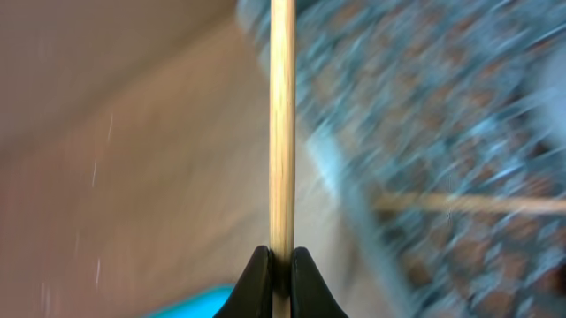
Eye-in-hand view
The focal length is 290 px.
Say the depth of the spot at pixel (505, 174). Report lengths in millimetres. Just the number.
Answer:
285
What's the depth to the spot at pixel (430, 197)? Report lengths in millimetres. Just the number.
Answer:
300
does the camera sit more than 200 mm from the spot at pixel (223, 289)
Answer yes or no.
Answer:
yes
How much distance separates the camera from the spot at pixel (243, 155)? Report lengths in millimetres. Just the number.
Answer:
366
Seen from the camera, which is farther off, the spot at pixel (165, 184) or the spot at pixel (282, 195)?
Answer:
spot at pixel (165, 184)
